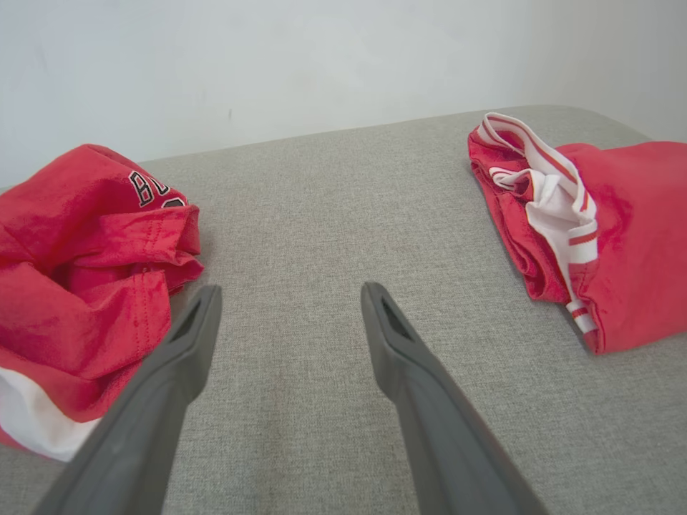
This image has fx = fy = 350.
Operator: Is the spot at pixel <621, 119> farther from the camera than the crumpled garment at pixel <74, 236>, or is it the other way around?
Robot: spot at pixel <621, 119>
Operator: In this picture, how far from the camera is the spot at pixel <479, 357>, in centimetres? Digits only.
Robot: 18
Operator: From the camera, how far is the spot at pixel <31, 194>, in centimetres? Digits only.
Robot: 18
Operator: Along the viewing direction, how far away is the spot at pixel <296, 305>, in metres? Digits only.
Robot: 0.21
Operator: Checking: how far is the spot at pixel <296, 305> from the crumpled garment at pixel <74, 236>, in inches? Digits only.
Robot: 5
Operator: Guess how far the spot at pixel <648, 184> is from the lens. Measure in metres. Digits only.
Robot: 0.22
